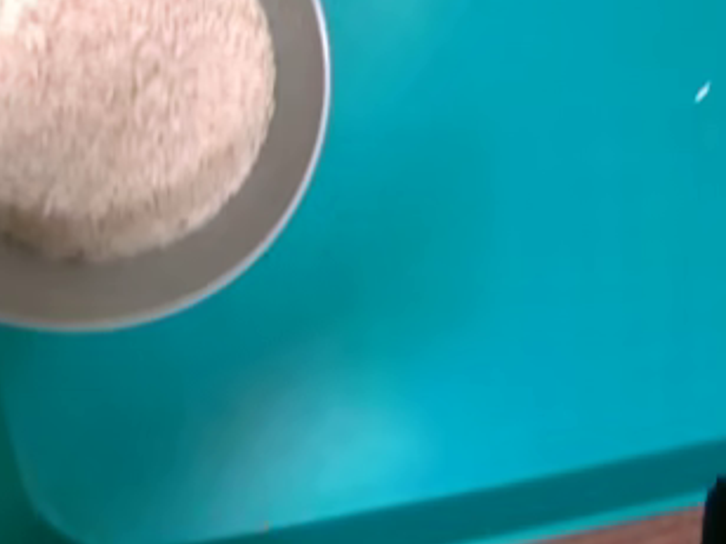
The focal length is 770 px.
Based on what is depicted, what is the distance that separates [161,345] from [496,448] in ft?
0.393

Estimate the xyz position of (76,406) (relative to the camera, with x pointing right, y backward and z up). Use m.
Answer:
(-0.090, -0.240, -0.042)

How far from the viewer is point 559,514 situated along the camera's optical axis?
0.885ft

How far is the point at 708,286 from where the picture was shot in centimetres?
26.8

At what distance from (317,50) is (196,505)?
0.516 feet

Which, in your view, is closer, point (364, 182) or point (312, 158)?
point (312, 158)

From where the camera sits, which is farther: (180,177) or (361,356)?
(361,356)

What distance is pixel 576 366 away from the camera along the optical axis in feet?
0.876

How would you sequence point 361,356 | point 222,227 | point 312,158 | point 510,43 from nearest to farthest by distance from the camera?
1. point 312,158
2. point 222,227
3. point 510,43
4. point 361,356

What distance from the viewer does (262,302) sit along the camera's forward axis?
0.241 metres

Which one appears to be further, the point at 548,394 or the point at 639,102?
the point at 548,394

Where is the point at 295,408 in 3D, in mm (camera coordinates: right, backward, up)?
(-22, -253, -44)

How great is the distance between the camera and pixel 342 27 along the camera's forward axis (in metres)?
0.221

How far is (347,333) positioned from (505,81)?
0.094 meters

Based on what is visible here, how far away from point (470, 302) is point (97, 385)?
4.78 inches

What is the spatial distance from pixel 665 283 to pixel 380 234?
102mm

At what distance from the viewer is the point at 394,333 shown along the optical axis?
0.252 m

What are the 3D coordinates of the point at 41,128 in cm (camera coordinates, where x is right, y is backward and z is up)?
(-8.7, -20.4, 3.9)

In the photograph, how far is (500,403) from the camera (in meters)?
0.266

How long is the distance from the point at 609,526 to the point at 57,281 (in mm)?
217

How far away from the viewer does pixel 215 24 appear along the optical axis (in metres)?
0.205

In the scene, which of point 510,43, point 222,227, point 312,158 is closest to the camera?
point 312,158

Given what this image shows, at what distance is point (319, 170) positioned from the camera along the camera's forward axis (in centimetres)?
23.2
